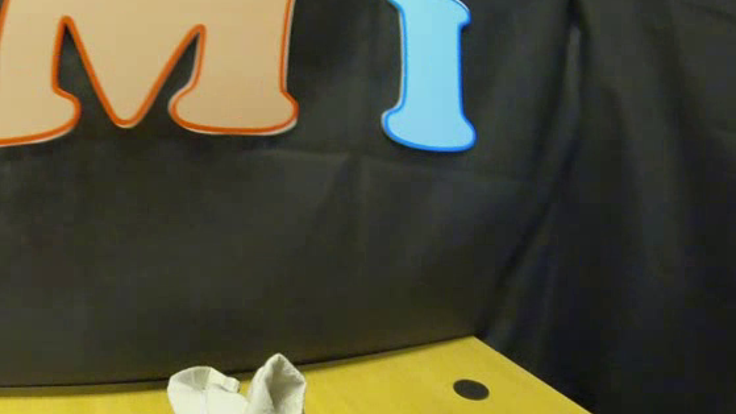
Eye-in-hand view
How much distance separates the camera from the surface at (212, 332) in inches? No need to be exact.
Approximately 18 in.
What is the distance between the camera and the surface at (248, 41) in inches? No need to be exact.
Approximately 16 in.
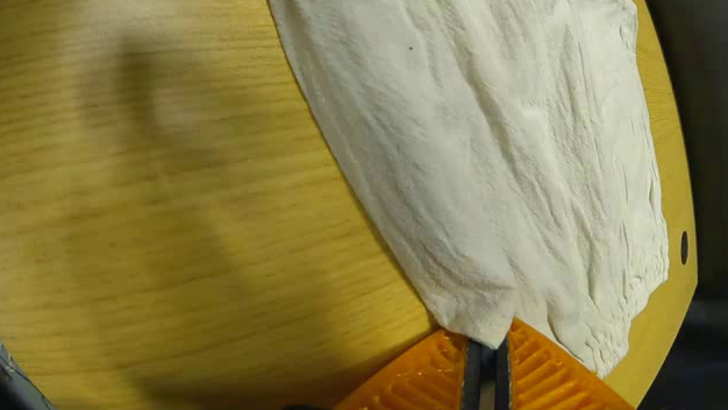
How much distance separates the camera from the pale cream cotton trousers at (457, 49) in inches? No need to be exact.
Approximately 6 in.
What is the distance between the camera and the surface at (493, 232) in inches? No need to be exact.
Approximately 6 in.
